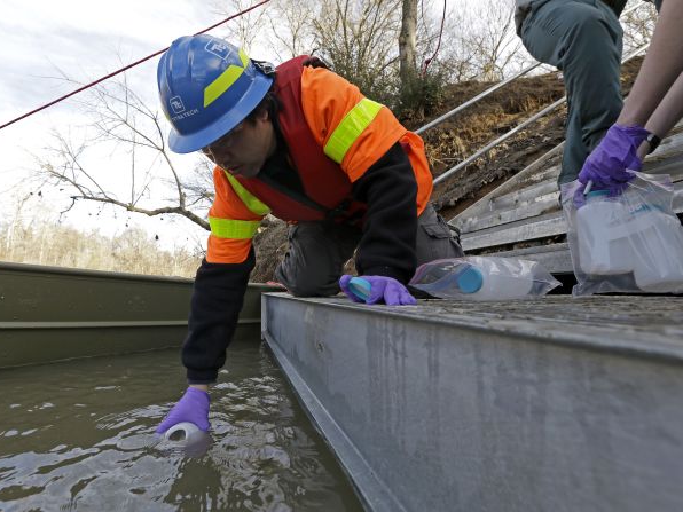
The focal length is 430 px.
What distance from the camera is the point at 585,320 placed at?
0.53 m

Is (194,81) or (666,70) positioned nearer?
(666,70)

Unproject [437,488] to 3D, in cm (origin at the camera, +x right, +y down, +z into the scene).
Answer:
(15, 37, 67)

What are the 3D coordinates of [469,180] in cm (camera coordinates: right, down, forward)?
(156, -92, 522)

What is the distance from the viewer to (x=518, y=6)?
2396mm

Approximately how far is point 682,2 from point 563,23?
3.72 ft

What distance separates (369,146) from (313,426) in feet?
3.17

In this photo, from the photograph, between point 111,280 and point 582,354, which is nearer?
point 582,354

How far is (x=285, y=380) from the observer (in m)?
2.14

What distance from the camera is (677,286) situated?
1349 mm

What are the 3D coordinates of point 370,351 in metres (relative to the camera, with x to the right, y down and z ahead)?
(0.06, 0.21, 0.94)

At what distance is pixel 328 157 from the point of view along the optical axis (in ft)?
5.36

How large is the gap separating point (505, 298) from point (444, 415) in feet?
2.79

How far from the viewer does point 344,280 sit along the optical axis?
1185 mm

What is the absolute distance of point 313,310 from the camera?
1560 millimetres

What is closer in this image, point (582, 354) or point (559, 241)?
point (582, 354)

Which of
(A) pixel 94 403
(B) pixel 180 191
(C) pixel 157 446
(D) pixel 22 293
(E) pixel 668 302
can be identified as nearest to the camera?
(E) pixel 668 302

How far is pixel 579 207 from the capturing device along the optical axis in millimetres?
1580

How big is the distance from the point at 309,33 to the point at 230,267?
429 inches

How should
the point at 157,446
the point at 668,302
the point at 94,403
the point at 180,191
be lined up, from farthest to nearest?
the point at 180,191
the point at 94,403
the point at 157,446
the point at 668,302

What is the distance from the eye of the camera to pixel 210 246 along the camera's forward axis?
1.72 metres

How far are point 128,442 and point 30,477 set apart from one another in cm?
26

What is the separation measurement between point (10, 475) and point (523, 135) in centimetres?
575
